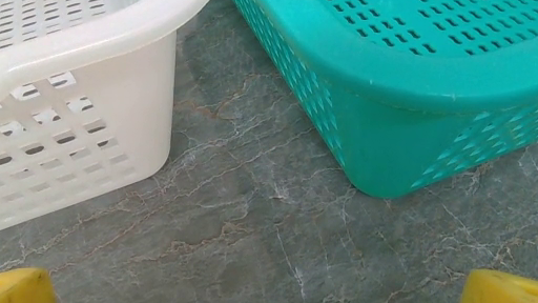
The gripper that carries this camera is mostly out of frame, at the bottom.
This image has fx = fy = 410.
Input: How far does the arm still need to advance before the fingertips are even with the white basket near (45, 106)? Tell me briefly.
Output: Approximately 39 mm.
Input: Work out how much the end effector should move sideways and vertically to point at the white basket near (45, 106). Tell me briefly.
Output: Roughly 60 mm left and 29 mm up.
